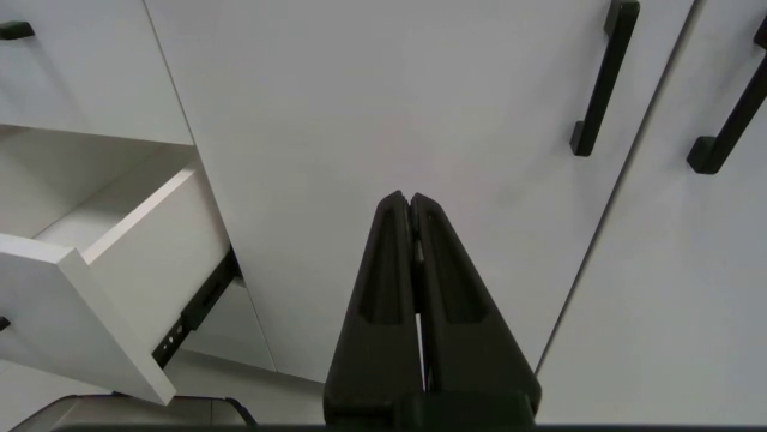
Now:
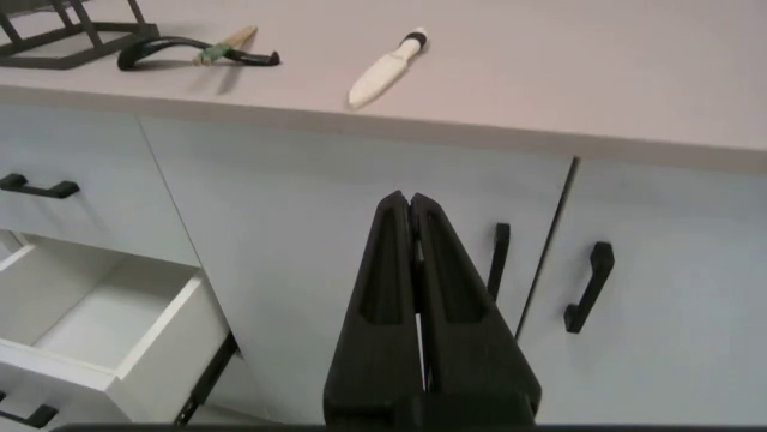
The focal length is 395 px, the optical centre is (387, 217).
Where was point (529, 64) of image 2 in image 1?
out of view
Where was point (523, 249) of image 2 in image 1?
[646, 41]
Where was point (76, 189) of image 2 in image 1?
[28, 31]
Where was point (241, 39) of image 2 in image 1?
out of view
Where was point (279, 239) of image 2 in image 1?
[296, 76]
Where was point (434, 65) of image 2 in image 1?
out of view
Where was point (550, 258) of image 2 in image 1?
[685, 55]
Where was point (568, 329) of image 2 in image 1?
[699, 171]
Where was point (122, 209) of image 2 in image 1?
[91, 59]
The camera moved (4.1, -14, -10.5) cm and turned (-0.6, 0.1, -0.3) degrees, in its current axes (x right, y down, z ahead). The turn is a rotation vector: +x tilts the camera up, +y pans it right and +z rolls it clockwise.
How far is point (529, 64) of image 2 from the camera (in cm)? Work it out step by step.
In image 1: out of view, so can't triangulate
Depth by eye ≈ 37.4 cm
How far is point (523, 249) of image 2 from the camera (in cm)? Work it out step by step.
In image 1: (646, 41)
Lens distortion: small
With the camera's turn undone = (646, 41) rotated by (0.6, -0.1, 0.3) degrees = (647, 38)
Parallax in y = 38 − 249 = -211 px
Pixels from centre = 38 − 217 = -179 px
Depth = (focal length × move down − pixels from centre × move ahead) ÷ parallax = (395 × (-14) − (-179) × (-10.5)) ÷ (-211) = (-5530 − 1879.5) ÷ (-211) = -7409.5 ÷ (-211) = 35.1 cm
